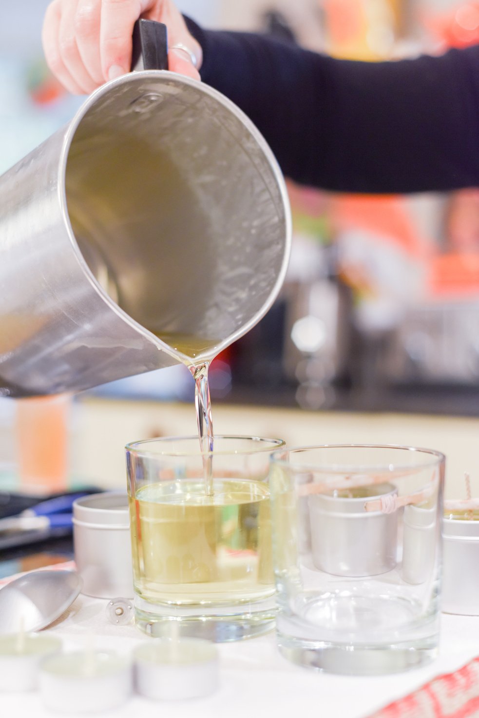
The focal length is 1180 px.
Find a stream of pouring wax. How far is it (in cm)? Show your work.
Pixel: (199, 395)
Opposite edges: (188, 334), (212, 495)
Span in pixels = √((212 − 188)² + (495 − 334)²) = 163 px
Physical span ≈ 8.3 cm
Depth = focal length × physical span / span in pixels = 1180 × 8.3 / 163 = 60.1 cm
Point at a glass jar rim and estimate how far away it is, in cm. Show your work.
Pixel: (355, 467)
Opposite edges: (270, 459), (445, 458)
Span in pixels = √((445 − 270)² + (459 − 458)²) = 175 px
Physical span ≈ 7.3 cm
Depth = focal length × physical span / span in pixels = 1180 × 7.3 / 175 = 49.2 cm
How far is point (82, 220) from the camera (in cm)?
72.2
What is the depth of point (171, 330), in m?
0.702
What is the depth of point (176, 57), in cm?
64.9
